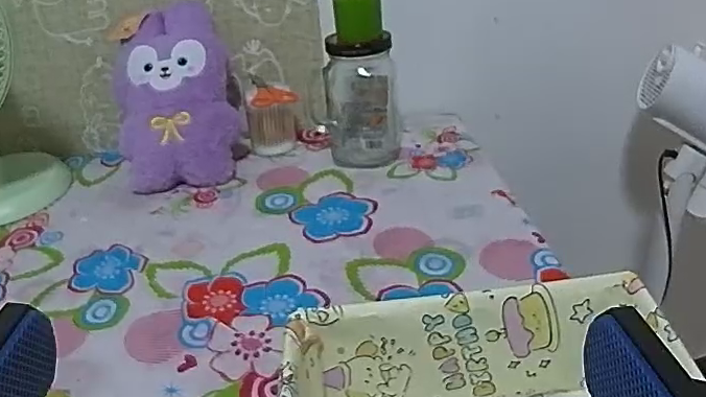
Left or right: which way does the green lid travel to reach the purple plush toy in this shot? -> left
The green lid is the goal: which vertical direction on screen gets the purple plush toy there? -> up
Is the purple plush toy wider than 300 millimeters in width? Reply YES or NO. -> NO
